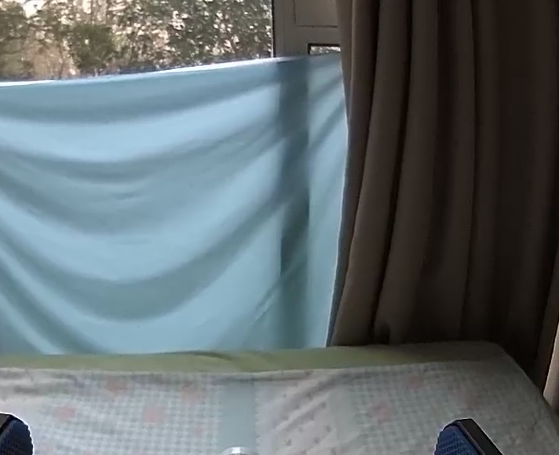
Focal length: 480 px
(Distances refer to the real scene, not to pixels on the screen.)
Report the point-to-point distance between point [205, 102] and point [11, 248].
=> approx. 64.5 cm
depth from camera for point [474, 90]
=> approx. 93.6 cm
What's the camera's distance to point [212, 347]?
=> approx. 128.5 cm
